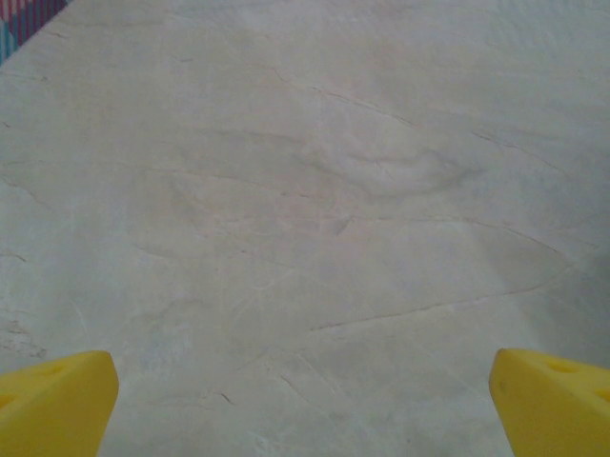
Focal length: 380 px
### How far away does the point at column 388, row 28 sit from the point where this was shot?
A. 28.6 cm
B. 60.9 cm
A

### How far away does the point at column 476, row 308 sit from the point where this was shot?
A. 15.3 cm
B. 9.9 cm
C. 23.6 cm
A

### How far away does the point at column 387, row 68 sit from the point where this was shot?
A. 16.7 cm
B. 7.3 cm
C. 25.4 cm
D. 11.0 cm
C

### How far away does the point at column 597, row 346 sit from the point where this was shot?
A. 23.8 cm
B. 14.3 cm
B

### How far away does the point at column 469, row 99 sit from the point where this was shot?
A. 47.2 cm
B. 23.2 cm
B

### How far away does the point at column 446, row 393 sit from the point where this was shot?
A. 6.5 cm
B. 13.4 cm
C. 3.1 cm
B

